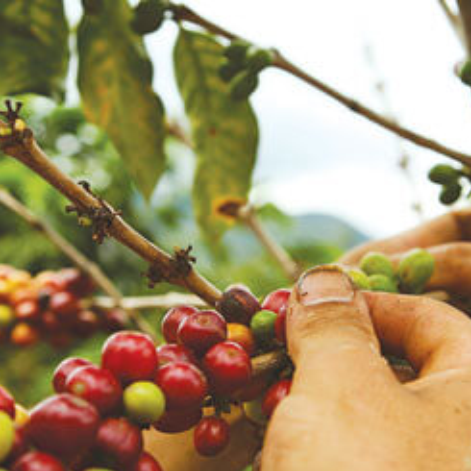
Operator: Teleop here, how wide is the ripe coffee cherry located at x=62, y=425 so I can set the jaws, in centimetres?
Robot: Just about 1.3 centimetres.
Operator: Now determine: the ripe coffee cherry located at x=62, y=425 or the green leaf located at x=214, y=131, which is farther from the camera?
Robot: The green leaf is more distant.
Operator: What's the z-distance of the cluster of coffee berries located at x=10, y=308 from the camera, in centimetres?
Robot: Around 36.6 centimetres.
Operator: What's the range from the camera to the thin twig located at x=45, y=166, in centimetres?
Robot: The thin twig located at x=45, y=166 sits about 21.0 centimetres away.
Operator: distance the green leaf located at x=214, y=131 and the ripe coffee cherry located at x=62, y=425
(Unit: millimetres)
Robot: Looks like 173 millimetres.
